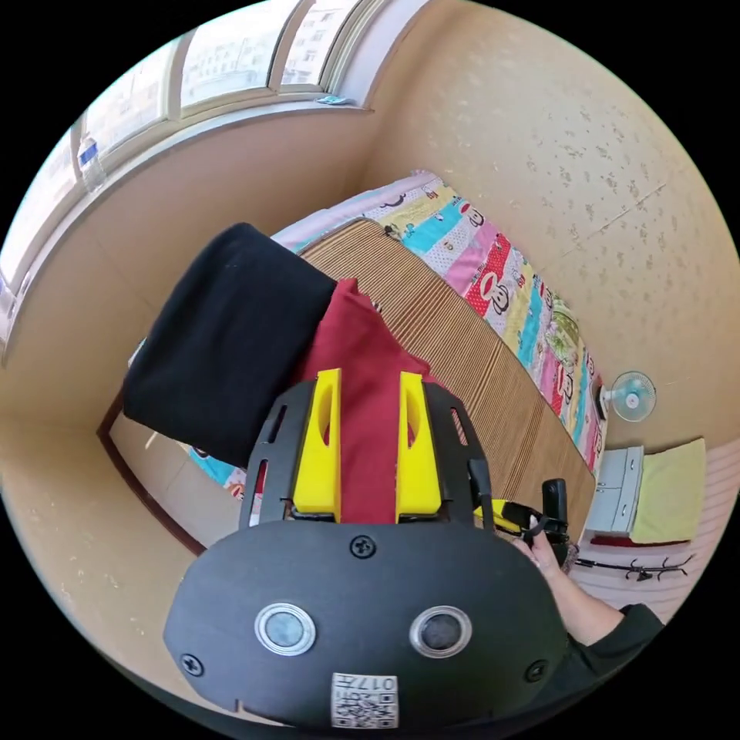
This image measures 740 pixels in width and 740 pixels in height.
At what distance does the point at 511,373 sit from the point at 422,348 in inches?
17.04

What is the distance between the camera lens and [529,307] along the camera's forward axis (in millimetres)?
961

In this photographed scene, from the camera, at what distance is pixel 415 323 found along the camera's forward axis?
0.666m

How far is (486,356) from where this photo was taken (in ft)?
2.442

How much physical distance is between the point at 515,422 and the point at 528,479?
0.259 metres

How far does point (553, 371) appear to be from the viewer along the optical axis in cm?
92.2

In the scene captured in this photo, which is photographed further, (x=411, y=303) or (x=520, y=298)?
(x=520, y=298)

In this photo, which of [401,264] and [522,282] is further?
[522,282]

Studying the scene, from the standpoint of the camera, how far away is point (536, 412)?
31.23 inches

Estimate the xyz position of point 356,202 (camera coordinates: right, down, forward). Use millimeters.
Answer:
(-73, -689, 689)

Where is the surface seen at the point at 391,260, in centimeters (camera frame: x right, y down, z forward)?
(6.0, -41.0, 69.9)

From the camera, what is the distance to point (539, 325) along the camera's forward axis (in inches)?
37.62

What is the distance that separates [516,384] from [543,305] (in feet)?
2.205

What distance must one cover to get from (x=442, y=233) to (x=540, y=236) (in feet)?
2.371

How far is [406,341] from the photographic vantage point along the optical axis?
626 millimetres

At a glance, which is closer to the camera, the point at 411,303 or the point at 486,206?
the point at 411,303

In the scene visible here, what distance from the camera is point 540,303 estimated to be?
101.3 cm

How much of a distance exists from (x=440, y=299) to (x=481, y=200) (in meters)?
0.932

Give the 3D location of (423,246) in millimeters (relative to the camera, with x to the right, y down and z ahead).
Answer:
(197, -532, 773)

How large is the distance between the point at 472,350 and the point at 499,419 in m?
0.273

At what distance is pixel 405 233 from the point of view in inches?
29.77
